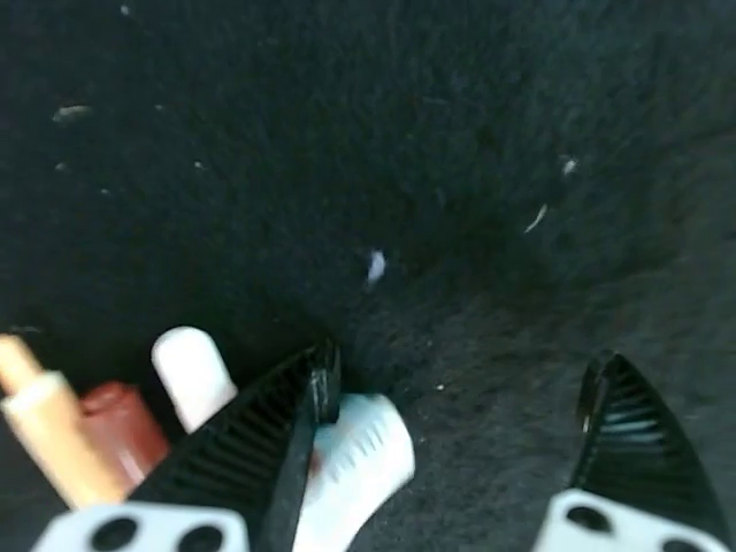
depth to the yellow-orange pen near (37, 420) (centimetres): 11.6
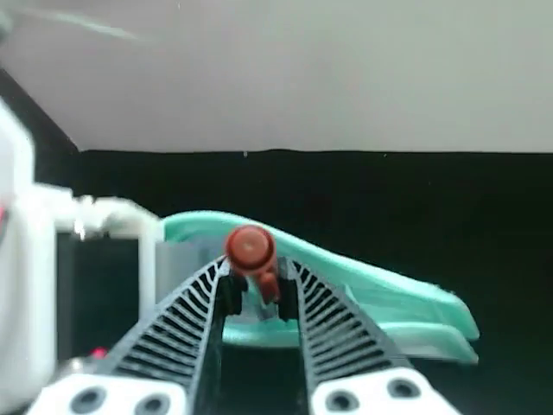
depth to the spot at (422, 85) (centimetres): 35.6
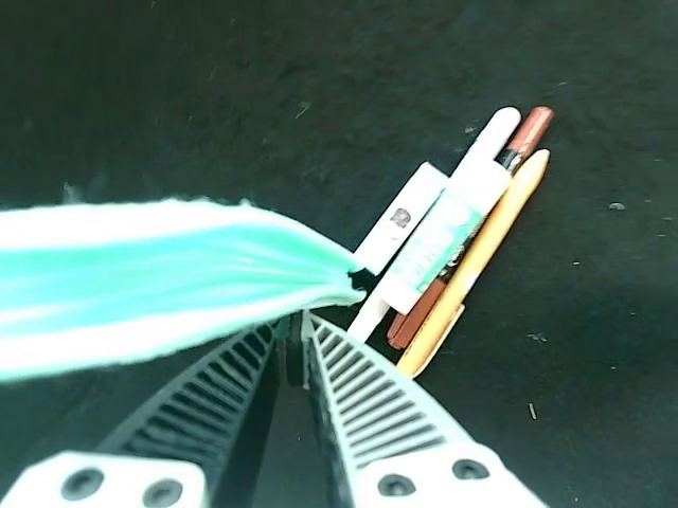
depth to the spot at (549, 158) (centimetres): 24.0
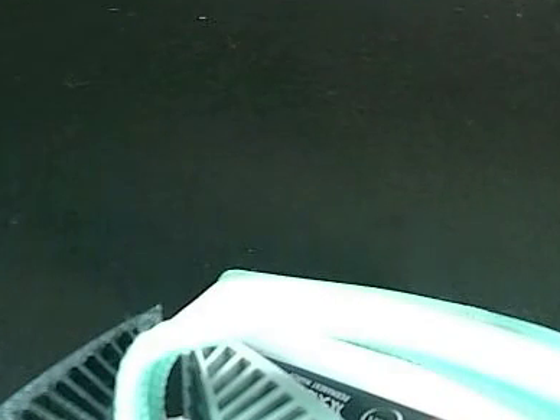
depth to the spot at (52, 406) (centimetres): 9.7
